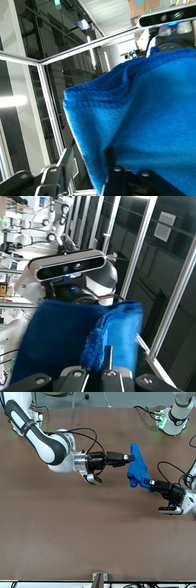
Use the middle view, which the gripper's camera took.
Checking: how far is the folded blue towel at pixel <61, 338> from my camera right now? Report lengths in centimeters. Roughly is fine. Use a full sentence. The folded blue towel at pixel <61, 338> lies at roughly 17cm from the camera.
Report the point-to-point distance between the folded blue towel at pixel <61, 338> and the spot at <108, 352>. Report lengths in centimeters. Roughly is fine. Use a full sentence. The straight-line distance between the folded blue towel at pixel <61, 338> and the spot at <108, 352> is 4cm.
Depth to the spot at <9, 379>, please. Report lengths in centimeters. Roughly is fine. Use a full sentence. The estimated depth of the spot at <9, 379> from the camera is 18cm.
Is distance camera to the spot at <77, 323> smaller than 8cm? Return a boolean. False
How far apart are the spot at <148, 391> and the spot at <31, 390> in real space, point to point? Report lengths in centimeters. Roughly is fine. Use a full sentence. The actual distance between the spot at <148, 391> and the spot at <31, 390> is close to 6cm.
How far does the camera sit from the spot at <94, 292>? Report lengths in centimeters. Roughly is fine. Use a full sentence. Judging by eye, the spot at <94, 292> is 34cm from the camera.
